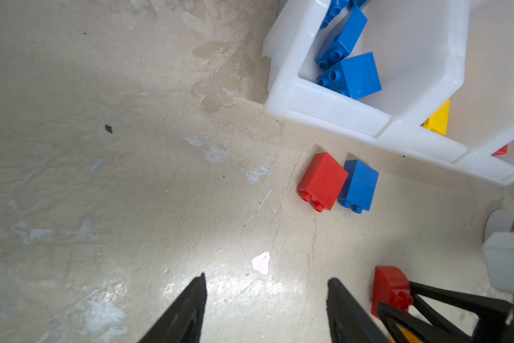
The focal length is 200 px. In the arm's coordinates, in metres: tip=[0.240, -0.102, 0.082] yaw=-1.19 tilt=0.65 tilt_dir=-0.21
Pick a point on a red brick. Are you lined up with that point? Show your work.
Red brick: pixel (321, 181)
Going straight down, the gripper lands at: (230, 249)
Gap right in the picture ≈ 0.076 m
Gap up in the picture ≈ 0.052 m
Picture right, in the arm's axes = (cos(yaw), sin(yaw)) = (cos(-1.19), sin(-1.19)) = (0.372, -0.928)
Picture up, in the arm's axes = (-sin(yaw), cos(yaw)) = (0.928, 0.372)
Move = gap right · picture right + gap up · picture up = 0.076 · (0.372, -0.928) + 0.052 · (0.928, 0.372) = (0.077, -0.051) m
Target = tip + move = (0.240, -0.102) + (0.077, -0.051) = (0.317, -0.153) m
Distance to move = √(0.077² + (-0.051)²) = 0.092 m
Lined up (within 0.02 m)? 0.092 ≥ 0.02, so no
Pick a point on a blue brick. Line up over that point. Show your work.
Blue brick: pixel (359, 186)
Going straight down, the gripper lands at: (230, 249)
Gap right in the picture ≈ 0.121 m
Gap up in the picture ≈ 0.046 m
Picture right, in the arm's axes = (cos(yaw), sin(yaw)) = (cos(-1.19), sin(-1.19)) = (0.372, -0.928)
Picture up, in the arm's axes = (-sin(yaw), cos(yaw)) = (0.928, 0.372)
Move = gap right · picture right + gap up · picture up = 0.121 · (0.372, -0.928) + 0.046 · (0.928, 0.372) = (0.088, -0.095) m
Target = tip + move = (0.240, -0.102) + (0.088, -0.095) = (0.328, -0.197) m
Distance to move = √(0.088² + (-0.095)²) = 0.129 m
Lined up before the move (within 0.02 m)? 0.129 ≥ 0.02, so no
